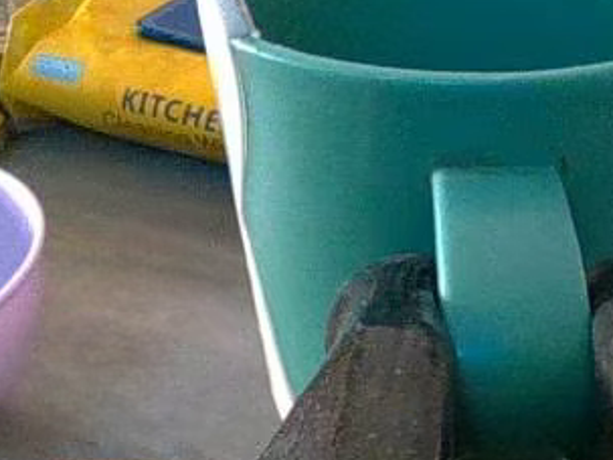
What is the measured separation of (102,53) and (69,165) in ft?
0.183

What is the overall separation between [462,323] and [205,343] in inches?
8.55

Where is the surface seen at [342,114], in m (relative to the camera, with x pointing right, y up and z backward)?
(0.005, 0.014, -0.101)

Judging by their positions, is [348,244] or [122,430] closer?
[348,244]

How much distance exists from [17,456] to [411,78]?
18.9cm

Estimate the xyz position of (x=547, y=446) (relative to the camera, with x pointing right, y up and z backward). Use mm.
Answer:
(23, -21, -75)

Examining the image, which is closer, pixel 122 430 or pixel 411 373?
pixel 411 373

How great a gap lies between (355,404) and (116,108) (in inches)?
13.68

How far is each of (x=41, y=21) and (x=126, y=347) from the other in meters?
0.213

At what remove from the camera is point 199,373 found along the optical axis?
27.3 cm

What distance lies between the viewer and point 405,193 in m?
0.102

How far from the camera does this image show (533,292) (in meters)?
0.079

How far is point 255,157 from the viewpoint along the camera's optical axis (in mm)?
120

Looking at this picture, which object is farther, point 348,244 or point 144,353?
point 144,353

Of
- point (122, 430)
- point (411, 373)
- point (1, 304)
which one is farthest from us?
point (122, 430)

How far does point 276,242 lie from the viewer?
12.5cm

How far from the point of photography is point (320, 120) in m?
0.104

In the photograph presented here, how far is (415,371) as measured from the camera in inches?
2.77

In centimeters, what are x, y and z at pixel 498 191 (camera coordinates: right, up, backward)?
(2.2, 0.4, -9.2)

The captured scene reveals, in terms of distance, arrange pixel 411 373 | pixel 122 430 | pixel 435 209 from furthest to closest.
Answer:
1. pixel 122 430
2. pixel 435 209
3. pixel 411 373

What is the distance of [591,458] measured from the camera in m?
0.072

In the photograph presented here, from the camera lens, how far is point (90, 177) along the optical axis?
41.0cm
